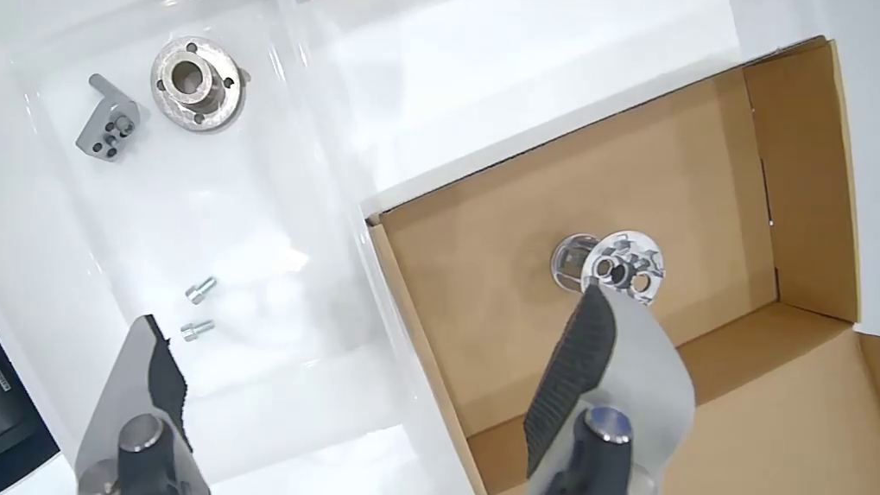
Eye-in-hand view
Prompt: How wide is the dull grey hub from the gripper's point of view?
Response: ~2.4 inches

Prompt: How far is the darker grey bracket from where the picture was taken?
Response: ~10.3 inches

